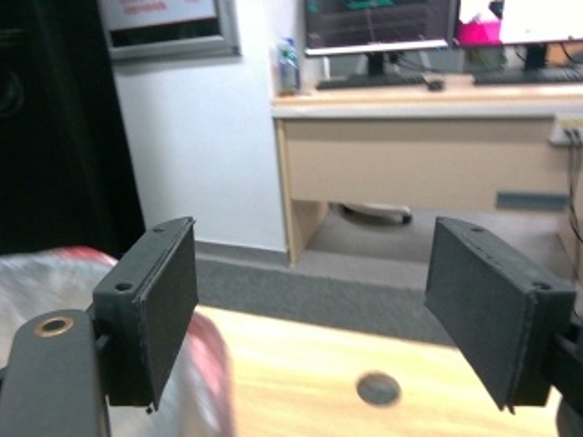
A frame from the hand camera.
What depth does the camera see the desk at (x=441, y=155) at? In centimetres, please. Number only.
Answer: 138.0
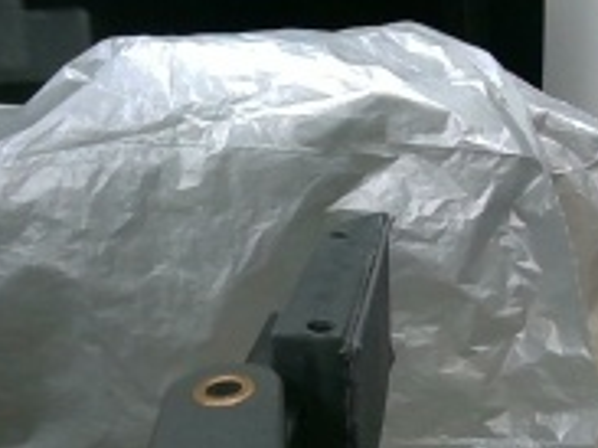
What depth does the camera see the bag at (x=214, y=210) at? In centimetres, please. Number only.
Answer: 17.2
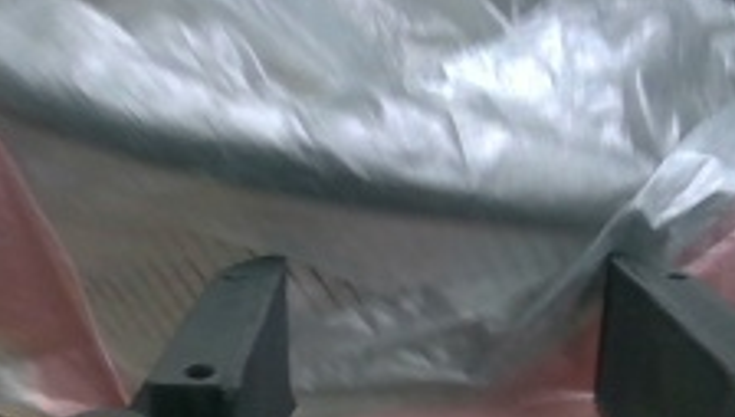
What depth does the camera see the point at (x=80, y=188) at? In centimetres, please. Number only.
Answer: 10.2
